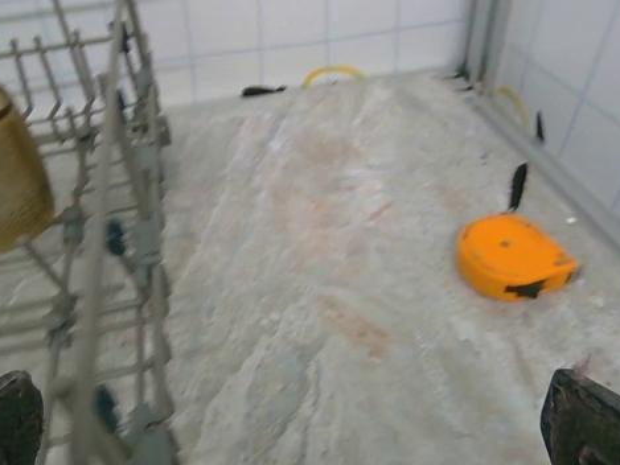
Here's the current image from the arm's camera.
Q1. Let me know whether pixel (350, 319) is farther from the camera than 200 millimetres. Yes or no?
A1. Yes

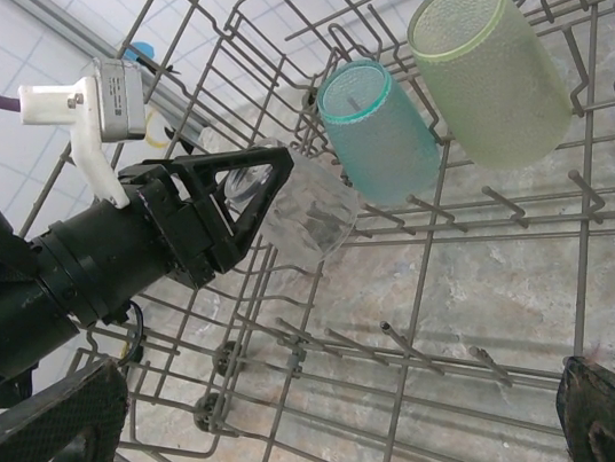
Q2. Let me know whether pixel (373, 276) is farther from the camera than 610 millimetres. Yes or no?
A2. No

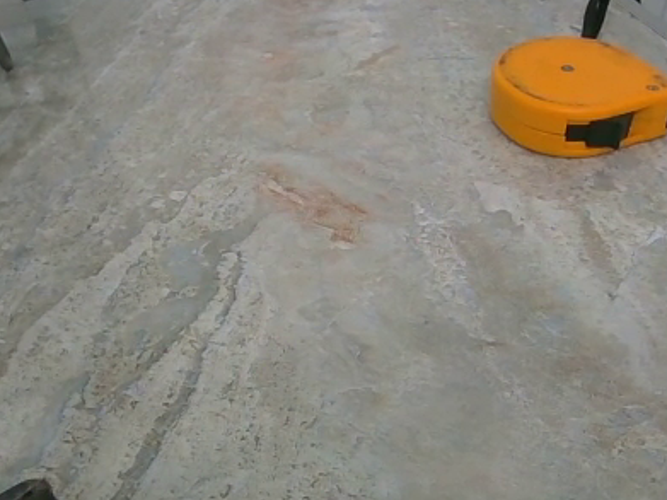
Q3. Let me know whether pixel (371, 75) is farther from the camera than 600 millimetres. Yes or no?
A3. No

